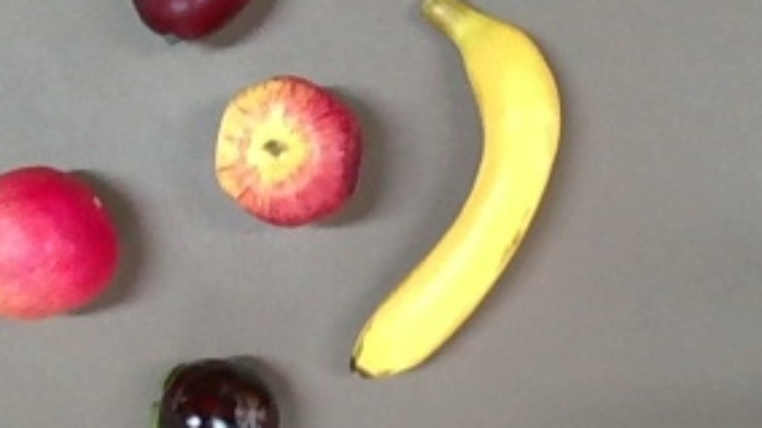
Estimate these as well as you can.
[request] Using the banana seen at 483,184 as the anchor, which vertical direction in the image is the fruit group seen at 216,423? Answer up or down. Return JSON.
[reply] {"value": "down"}
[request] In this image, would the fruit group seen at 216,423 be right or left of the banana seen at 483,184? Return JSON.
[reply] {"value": "left"}
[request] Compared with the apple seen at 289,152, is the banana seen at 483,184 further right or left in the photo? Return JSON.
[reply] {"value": "right"}
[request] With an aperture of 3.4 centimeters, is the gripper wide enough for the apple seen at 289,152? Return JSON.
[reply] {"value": false}
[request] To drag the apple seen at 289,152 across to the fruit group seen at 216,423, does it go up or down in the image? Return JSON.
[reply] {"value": "down"}
